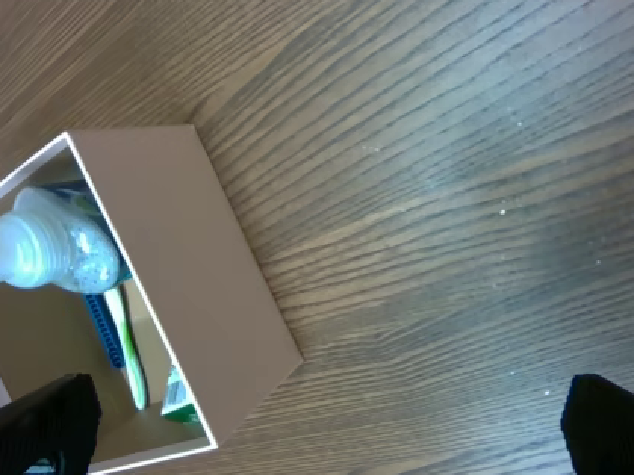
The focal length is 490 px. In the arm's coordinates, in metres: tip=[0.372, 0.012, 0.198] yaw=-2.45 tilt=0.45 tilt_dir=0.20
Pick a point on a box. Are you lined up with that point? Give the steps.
Box: pixel (202, 294)
Where the gripper would land: (467, 210)
Offset right in the image ≈ -0.141 m
Offset up in the image ≈ -0.051 m
Image right, in the arm's axes = (cos(yaw), sin(yaw)) = (cos(-2.45), sin(-2.45)) = (-0.770, -0.638)
Image up, in the arm's axes = (-sin(yaw), cos(yaw)) = (0.638, -0.770)
Move = offset right * image right + offset up * image up = -0.141 * (-0.770, -0.638) + (-0.051) * (0.638, -0.770) = (0.076, 0.129) m
Target = tip + move = (0.372, 0.012) + (0.076, 0.129) = (0.448, 0.141) m
Length of the move = sqrt(0.076^2 + 0.129^2) = 0.150 m
Lined up (within 0.02 m)? 0.150 >= 0.02, so no
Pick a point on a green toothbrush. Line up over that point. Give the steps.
Green toothbrush: pixel (138, 374)
Where the gripper would land: (467, 210)
Offset right in the image ≈ -0.256 m
Offset up in the image ≈ -0.160 m
Image right, in the arm's axes = (cos(yaw), sin(yaw)) = (cos(-2.45), sin(-2.45)) = (-0.770, -0.638)
Image up, in the arm's axes = (-sin(yaw), cos(yaw)) = (0.638, -0.770)
Move = offset right * image right + offset up * image up = -0.256 * (-0.770, -0.638) + (-0.160) * (0.638, -0.770) = (0.095, 0.287) m
Target = tip + move = (0.372, 0.012) + (0.095, 0.287) = (0.467, 0.299) m
Length of the move = sqrt(0.095^2 + 0.287^2) = 0.302 m
Lined up to begin with (within 0.02 m)? 0.302 >= 0.02, so no
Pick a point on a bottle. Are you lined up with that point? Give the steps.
Bottle: pixel (44, 247)
Where the gripper would land: (467, 210)
Offset right in the image ≈ -0.198 m
Offset up in the image ≈ -0.014 m
Image right, in the arm's axes = (cos(yaw), sin(yaw)) = (cos(-2.45), sin(-2.45)) = (-0.770, -0.638)
Image up, in the arm's axes = (-sin(yaw), cos(yaw)) = (0.638, -0.770)
Move = offset right * image right + offset up * image up = -0.198 * (-0.770, -0.638) + (-0.014) * (0.638, -0.770) = (0.144, 0.137) m
Target = tip + move = (0.372, 0.012) + (0.144, 0.137) = (0.516, 0.149) m
Length of the move = sqrt(0.144^2 + 0.137^2) = 0.199 m
Lined up (within 0.02 m)? 0.199 >= 0.02, so no
